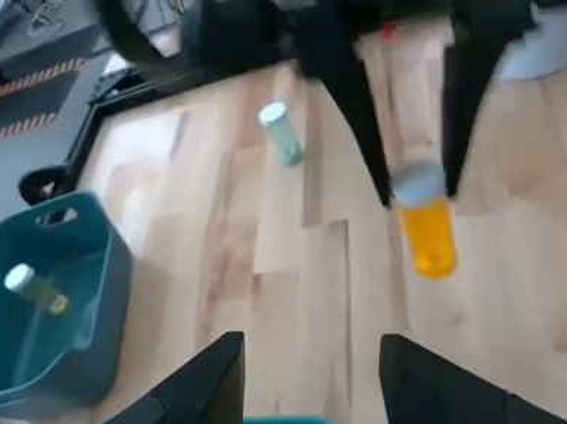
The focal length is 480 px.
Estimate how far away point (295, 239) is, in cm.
43.0
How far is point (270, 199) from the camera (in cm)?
46.9
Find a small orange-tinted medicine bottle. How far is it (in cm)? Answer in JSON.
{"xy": [430, 233], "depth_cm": 23.6}
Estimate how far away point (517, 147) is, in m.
0.393
